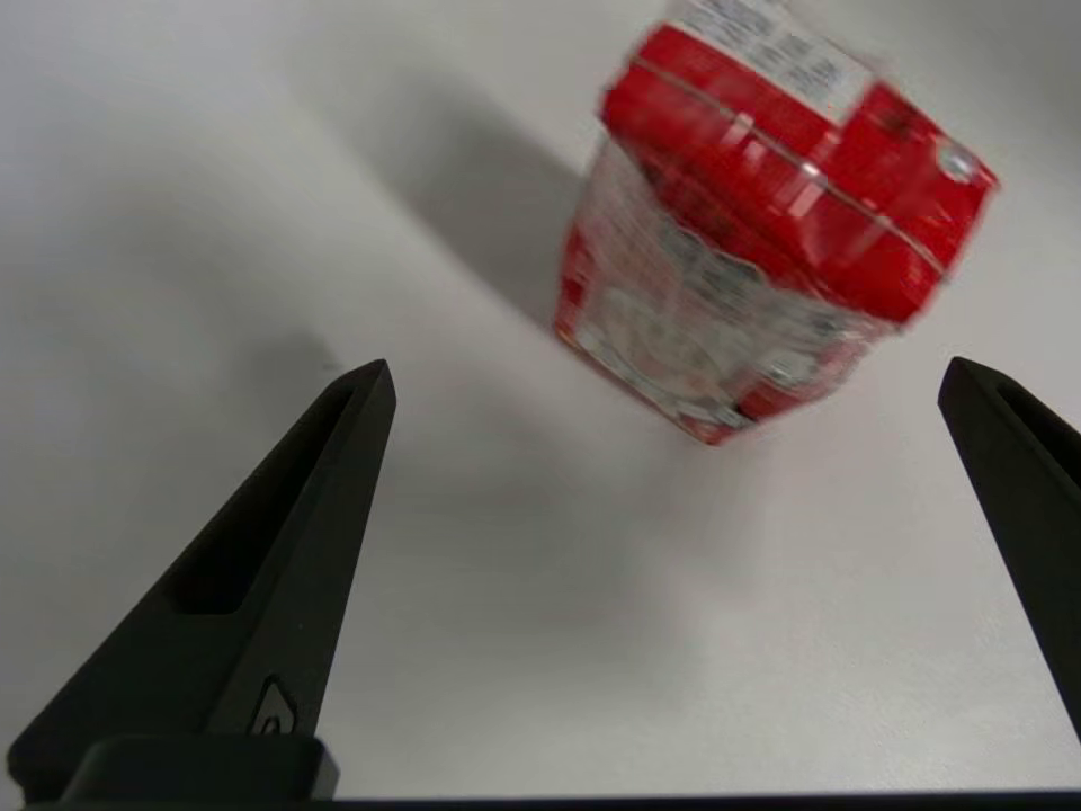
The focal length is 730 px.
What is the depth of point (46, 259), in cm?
16.3
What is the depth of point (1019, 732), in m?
0.161
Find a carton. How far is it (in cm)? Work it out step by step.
Position in the image: (764, 226)
Edges: (598, 116), (891, 334)
Apparent size = √((891 − 598)² + (334 − 116)²) = 365 px
Physical size ≈ 4.6 cm
Depth = focal length × physical size ÷ apparent size = 730 × 4.6 ÷ 365 = 9.2 cm
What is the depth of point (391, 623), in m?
0.155
